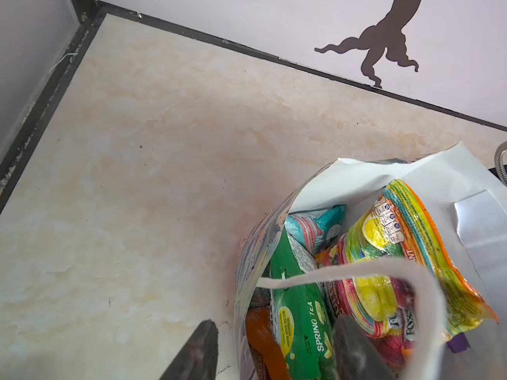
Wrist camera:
- How far left or right of the fingertips is the green packet at 302,331?
- 0.9 inches to the right
- How far ahead along the tool axis is the green packet at 302,331 from the TCP?
- 2.4 inches
